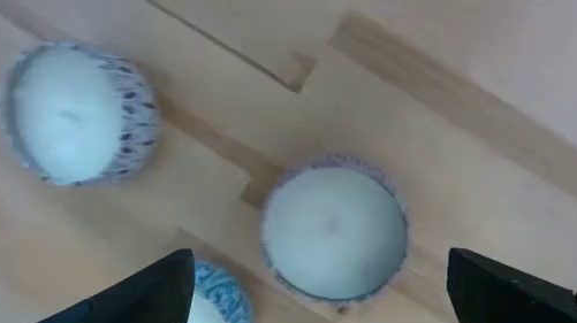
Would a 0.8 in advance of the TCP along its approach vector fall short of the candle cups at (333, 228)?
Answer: Yep.
